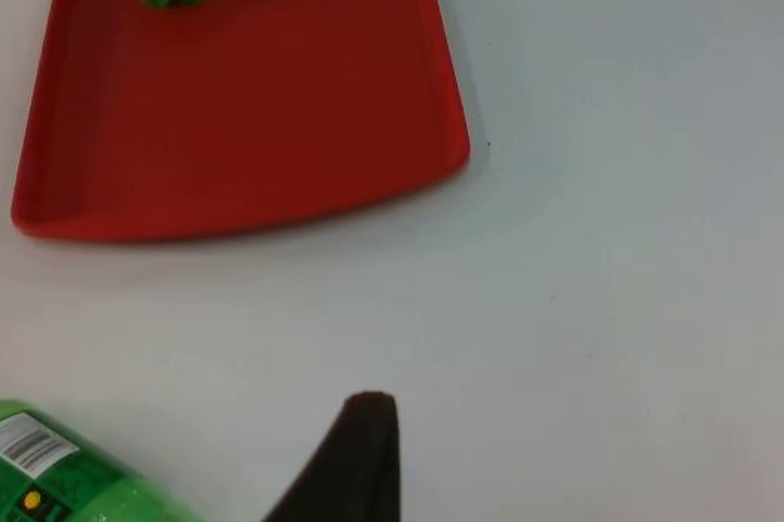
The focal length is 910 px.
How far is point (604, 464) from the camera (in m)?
0.400
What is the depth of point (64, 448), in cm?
36.9
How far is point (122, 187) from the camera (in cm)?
52.2
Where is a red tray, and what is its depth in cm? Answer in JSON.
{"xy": [295, 97], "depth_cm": 56.1}
